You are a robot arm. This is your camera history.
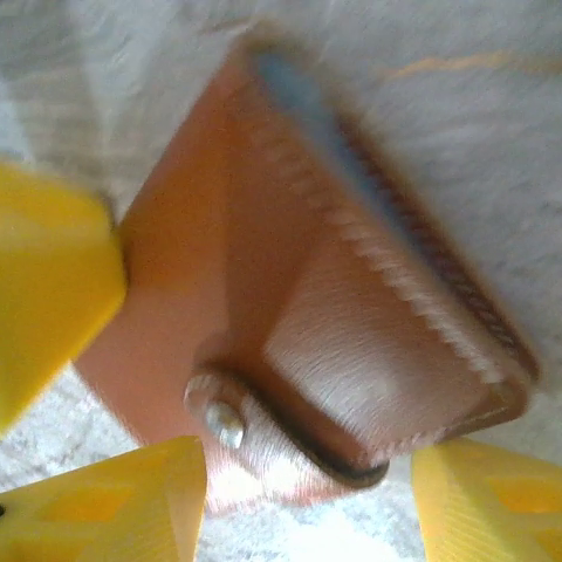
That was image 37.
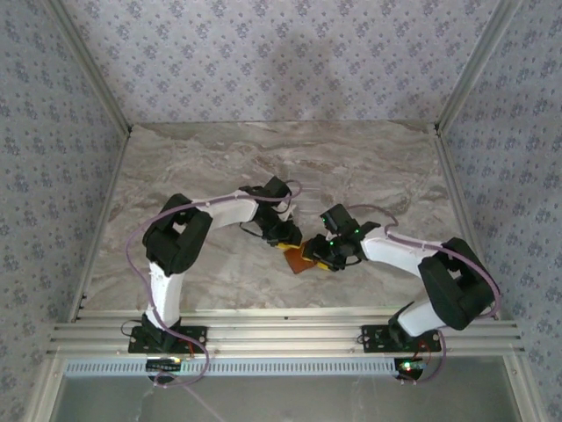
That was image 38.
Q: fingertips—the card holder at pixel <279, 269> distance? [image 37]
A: I estimate 40 millimeters.
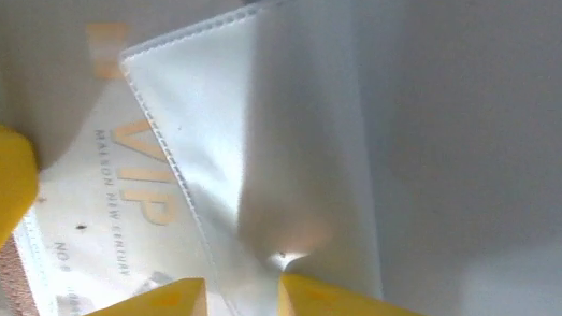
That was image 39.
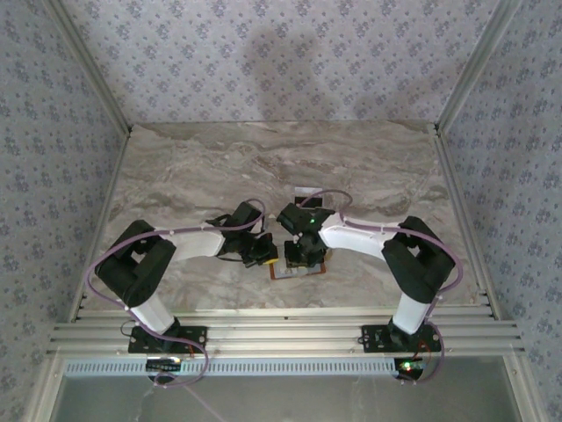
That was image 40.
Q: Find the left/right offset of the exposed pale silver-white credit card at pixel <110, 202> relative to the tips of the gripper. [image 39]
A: It's 32 millimeters to the left.
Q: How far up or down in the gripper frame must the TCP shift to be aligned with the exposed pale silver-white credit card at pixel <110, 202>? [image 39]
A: 14 millimeters up relative to the gripper axis.
